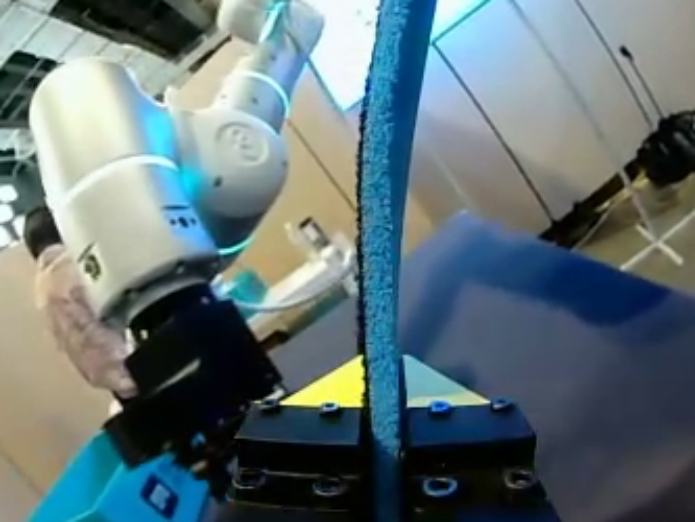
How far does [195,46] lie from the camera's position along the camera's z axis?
17.954ft

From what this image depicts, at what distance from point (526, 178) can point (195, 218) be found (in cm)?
211.8

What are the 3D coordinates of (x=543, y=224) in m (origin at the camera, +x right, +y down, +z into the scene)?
(1.031, -0.171, 2.164)

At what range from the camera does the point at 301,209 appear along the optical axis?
2.279m

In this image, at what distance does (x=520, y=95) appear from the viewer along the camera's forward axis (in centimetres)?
194.4

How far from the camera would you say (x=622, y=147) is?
6.530 feet

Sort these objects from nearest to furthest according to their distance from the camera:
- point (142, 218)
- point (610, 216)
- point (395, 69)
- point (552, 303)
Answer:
point (395, 69)
point (142, 218)
point (552, 303)
point (610, 216)

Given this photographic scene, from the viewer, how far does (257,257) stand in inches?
94.08

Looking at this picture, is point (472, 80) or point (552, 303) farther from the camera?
point (472, 80)

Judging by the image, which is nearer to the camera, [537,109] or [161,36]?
[537,109]

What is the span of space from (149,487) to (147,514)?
0.159ft

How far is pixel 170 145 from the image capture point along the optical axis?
28.9cm

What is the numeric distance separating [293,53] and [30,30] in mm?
4854

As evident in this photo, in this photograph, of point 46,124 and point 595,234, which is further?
point 595,234

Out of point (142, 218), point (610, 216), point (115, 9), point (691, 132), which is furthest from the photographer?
point (115, 9)

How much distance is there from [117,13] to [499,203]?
5095 mm

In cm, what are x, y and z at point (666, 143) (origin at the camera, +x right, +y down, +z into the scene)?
(157.6, -52.8, 171.0)

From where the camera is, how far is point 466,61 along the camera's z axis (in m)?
1.921

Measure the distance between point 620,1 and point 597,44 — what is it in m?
0.307

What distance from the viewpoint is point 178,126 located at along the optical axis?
0.316 meters

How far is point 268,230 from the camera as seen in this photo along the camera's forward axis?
2.340 metres

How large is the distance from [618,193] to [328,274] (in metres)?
1.606

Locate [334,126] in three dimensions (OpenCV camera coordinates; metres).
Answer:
(-0.067, -0.662, 2.115)
